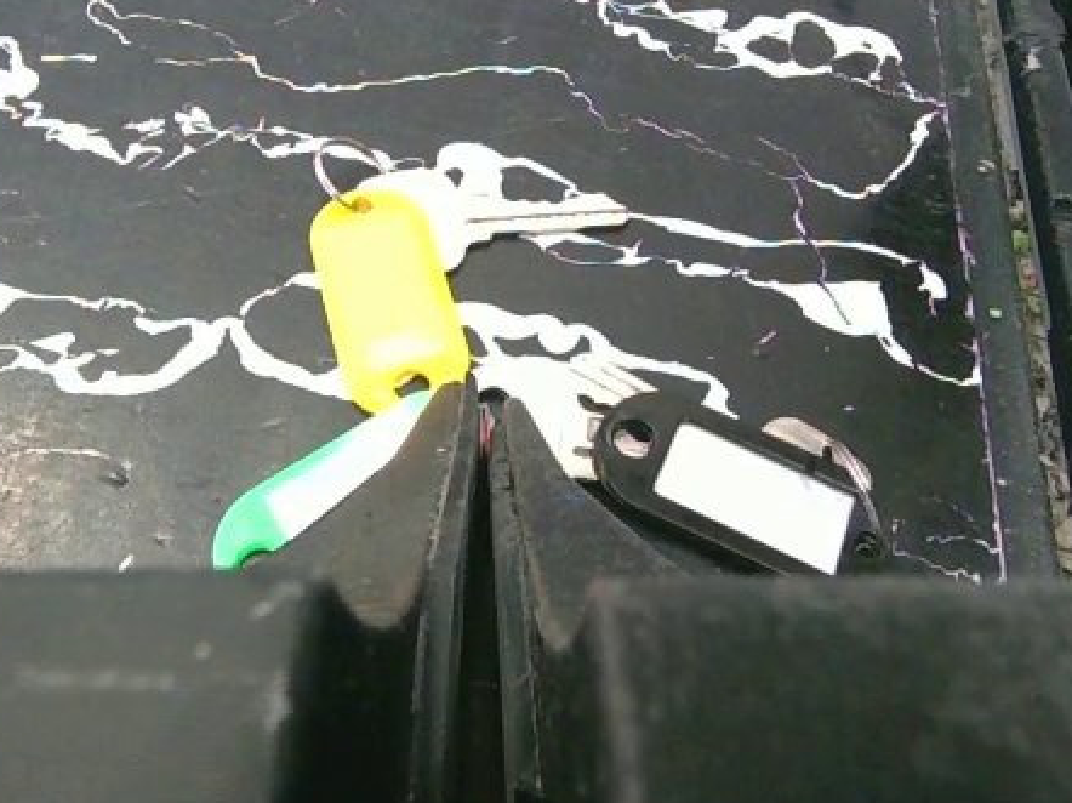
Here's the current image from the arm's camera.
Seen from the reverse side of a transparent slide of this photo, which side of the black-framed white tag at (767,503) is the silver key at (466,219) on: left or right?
right
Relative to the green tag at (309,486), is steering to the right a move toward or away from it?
away from
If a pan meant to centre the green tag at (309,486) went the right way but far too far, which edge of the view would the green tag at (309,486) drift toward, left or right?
right
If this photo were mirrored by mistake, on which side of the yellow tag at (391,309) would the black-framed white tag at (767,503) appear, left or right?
left
